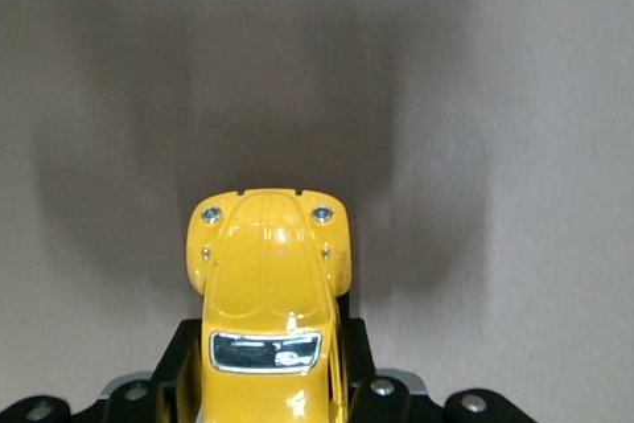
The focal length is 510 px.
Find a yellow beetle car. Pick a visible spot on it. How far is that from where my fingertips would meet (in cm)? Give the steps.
Where the fingertips would meet: at (273, 343), depth ≈ 16.4 cm
Yellow beetle car: at (267, 250), depth ≈ 13.1 cm
Ahead = object depth − fingertip depth = 13.1 − 16.4 = -3.3 cm
Right of the fingertips ≈ 0.1 cm
Down from the fingertips ≈ -3.6 cm
Total distance = √(ahead² + right² + down²) = √((-3.3)² + 0.1² + (-3.6)²) = 4.9 cm
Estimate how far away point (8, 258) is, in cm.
17.0
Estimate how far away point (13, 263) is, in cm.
17.1
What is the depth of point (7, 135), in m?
0.162
